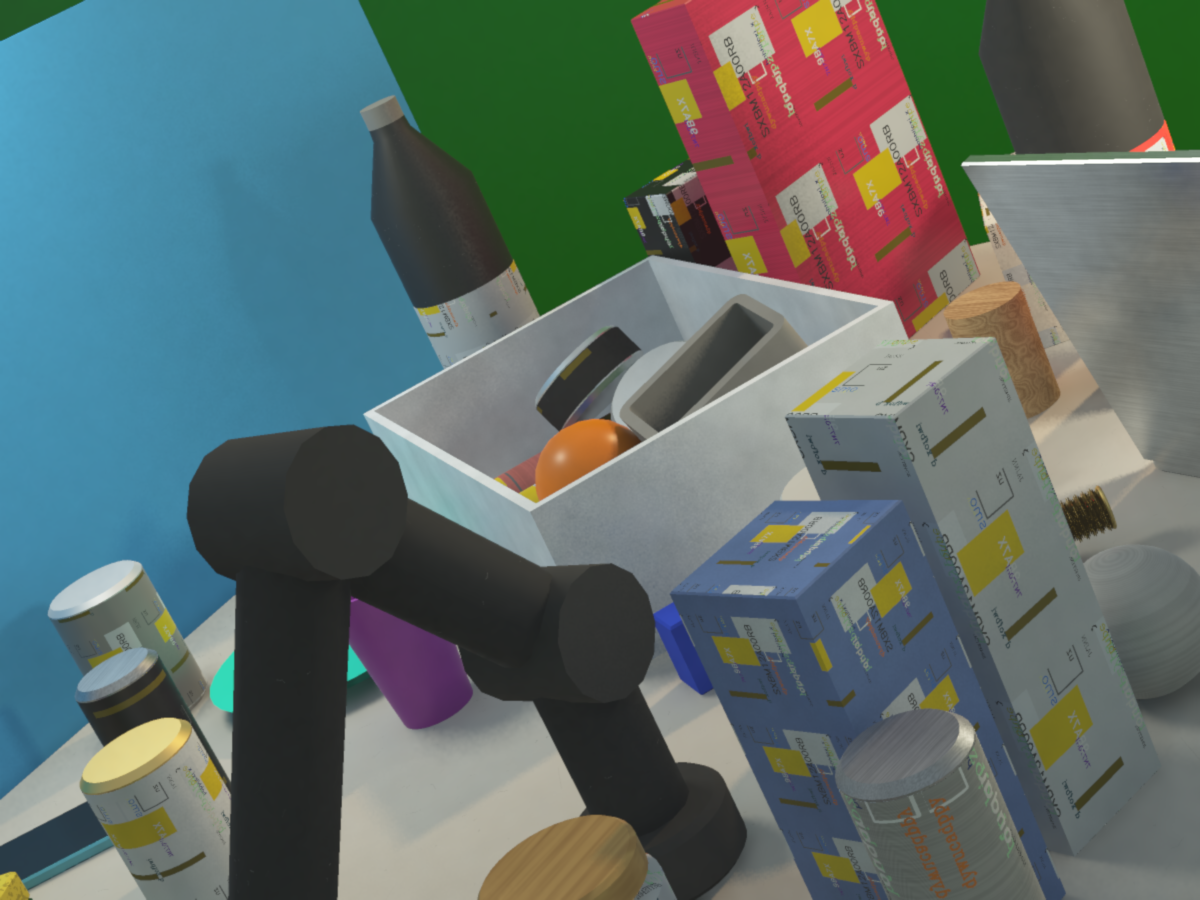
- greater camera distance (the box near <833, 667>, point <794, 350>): point <794, 350>
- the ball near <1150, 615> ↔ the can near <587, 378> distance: 2.0 feet
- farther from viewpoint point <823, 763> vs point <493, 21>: point <493, 21>
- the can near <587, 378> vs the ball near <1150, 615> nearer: the ball
